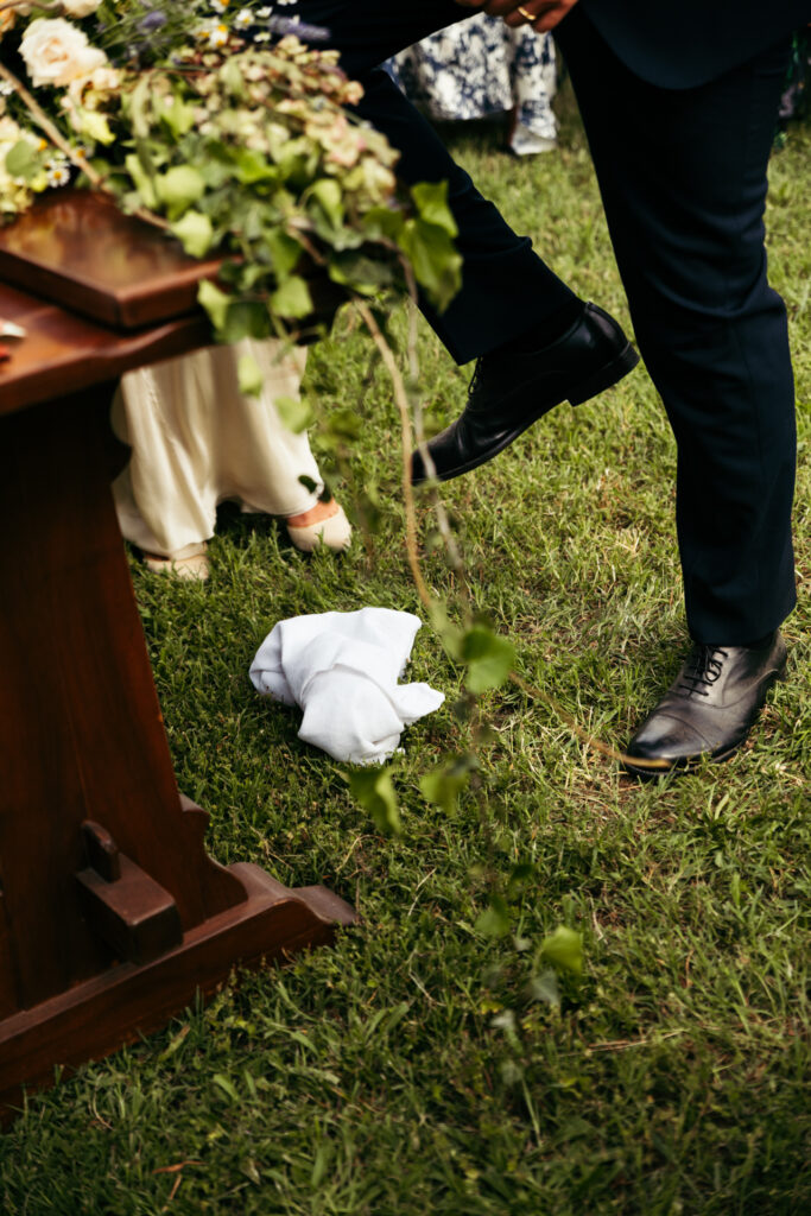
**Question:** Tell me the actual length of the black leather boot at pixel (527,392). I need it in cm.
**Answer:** Looks like 29.9 centimeters.

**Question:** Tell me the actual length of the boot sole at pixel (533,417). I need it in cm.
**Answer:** Looks like 30.5 centimeters.

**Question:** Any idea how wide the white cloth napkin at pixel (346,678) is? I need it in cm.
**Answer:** Something like 18.9 centimeters.

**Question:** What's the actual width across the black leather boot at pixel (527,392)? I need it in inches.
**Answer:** The black leather boot at pixel (527,392): about 3.5 inches.

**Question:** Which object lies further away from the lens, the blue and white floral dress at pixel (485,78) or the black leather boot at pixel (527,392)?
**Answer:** The blue and white floral dress, I'd say.

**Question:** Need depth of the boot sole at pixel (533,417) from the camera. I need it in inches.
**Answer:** It's 86.0 inches away.

